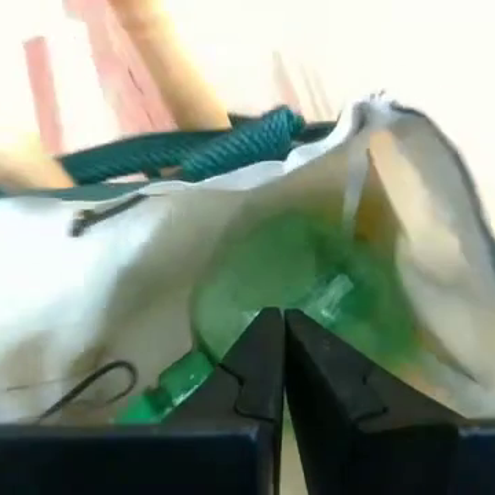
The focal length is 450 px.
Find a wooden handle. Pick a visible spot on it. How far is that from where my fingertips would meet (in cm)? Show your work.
Where the fingertips would meet: pixel (288, 323), depth ≈ 10.9 cm
Wooden handle: pixel (197, 107), depth ≈ 27.0 cm
Ahead = object depth - fingertip depth = 27.0 - 10.9 = 16.1 cm
Right of the fingertips ≈ -3.9 cm
Down from the fingertips ≈ -10.3 cm
Total distance = √(ahead² + right² + down²) = √(16.1² + (-3.9)² + (-10.3)²) = 19.5 cm
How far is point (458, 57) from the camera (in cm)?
25.6
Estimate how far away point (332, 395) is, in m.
0.07
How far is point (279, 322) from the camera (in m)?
0.10
